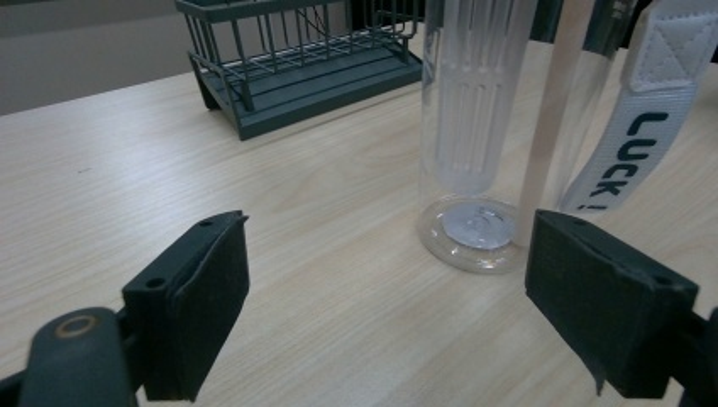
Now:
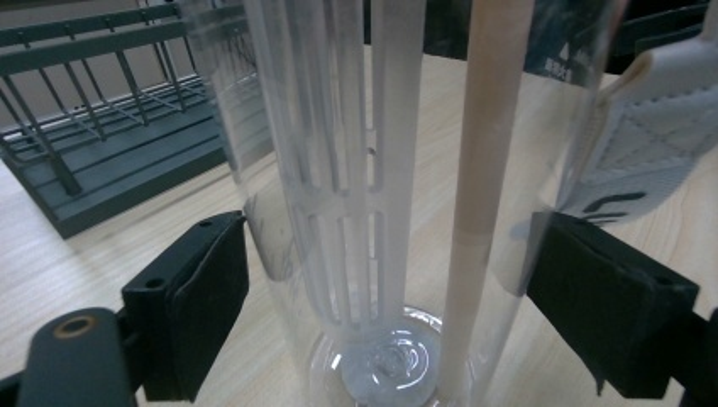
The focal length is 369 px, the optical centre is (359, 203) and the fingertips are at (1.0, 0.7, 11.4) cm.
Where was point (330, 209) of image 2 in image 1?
[472, 79]
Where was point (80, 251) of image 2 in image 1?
[252, 149]
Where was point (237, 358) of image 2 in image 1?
[374, 211]
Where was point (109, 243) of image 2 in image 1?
[273, 145]
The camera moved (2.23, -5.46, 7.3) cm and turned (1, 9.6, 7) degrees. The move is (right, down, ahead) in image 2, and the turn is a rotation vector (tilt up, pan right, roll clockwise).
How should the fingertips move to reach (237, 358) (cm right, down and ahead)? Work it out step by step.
Match in image 1: (374, 211)
Lens distortion: small
Without the rotation = (374, 211) rotated by (-1, -9.6, -7) degrees = (313, 219)
Parallax in y = 219 - 358 = -139 px
Pixels from centre = 219 - 203 = 16 px
Depth = (focal length · move down - pixels from centre · move ahead) / parallax = (369 · (-5.46) - 16 · 7.3) / (-139) = (-2014.74 - 116.8) / (-139) = -2131.54 / (-139) = 15.3 cm
Right of the camera = (x - centre x) · depth / focal length = (237 - 359) · 15.3 / 369 = -5.1 cm
Down from the camera = (y - centre y) · depth / focal length = (358 - 203) · 15.3 / 369 = 6.4 cm
From the fingertips = (right, down, depth) - fingertips = (-5.1, 6.4, 15.3) - (1.0, 0.7, 11.4) = (-6.1, 5.7, 3.9) cm
Is that point where the fingertips would close? no
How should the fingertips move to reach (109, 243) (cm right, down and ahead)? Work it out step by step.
Match in image 1: (273, 145)
Lens distortion: small
Without the rotation = (273, 145) rotated by (-1, -9.6, -7) degrees = (198, 164)
Parallax in x = 198 - 109 = 89 px
Pixels from centre = 198 - 359 = -161 px
Depth = (focal length · move right - pixels from centre · move ahead) / parallax = (369 · 2.23 - (-161) · 7.3) / 89 = (822.87 - (-1175.3)) / 89 = 1998.17 / 89 = 22.5 cm
Right of the camera ≈ -15.4 cm
Down from the camera ≈ 2.4 cm
From the fingertips = (right, down, depth) - fingertips = (-15.4, 2.4, 22.5) - (1.0, 0.7, 11.4) = (-16.4, 1.7, 11.1) cm
Is that point where the fingertips would close? no
